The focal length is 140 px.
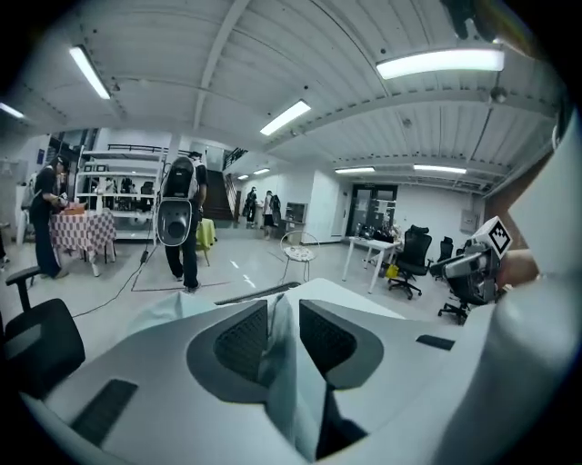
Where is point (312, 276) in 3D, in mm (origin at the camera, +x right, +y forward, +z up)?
(423, 2249, -751)

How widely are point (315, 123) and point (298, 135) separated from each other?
47.5 centimetres

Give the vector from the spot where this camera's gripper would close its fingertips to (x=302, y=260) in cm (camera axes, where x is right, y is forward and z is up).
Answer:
(17.3, 153.0, -28.4)

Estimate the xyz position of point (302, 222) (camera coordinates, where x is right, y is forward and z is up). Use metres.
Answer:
(0.463, 4.237, 0.300)

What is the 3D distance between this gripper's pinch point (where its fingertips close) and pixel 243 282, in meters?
1.856

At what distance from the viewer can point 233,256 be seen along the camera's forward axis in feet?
8.393

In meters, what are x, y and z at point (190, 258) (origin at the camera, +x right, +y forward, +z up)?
(-1.020, 1.257, -0.273)

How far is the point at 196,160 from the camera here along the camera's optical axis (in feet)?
4.417

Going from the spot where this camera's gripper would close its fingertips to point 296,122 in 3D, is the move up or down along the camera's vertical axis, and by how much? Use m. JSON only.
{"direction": "up", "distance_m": 2.350}

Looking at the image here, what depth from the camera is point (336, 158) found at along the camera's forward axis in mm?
3870

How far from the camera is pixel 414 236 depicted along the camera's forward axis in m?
2.063

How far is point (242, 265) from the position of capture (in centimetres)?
225.2

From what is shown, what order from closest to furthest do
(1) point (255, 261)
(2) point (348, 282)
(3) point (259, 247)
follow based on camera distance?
(2) point (348, 282) → (1) point (255, 261) → (3) point (259, 247)

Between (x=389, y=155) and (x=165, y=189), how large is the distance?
14.880 feet

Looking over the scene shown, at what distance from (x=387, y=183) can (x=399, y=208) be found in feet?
3.439

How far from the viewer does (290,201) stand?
4.710m

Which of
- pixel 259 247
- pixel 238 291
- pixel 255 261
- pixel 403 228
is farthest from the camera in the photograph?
pixel 403 228

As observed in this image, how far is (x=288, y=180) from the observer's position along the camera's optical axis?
15.758ft

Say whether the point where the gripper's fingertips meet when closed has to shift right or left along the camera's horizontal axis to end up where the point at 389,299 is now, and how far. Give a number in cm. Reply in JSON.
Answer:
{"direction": "right", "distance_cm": 156.4}

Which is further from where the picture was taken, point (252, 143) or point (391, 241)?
point (252, 143)

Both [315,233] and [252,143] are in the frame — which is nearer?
[252,143]

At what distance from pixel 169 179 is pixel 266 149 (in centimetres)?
323.5

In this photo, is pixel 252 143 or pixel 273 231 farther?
pixel 273 231

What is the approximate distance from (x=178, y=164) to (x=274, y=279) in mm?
1886

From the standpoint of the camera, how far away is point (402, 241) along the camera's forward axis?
2.659m

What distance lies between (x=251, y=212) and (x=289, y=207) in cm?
162.1

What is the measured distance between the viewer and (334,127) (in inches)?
91.53
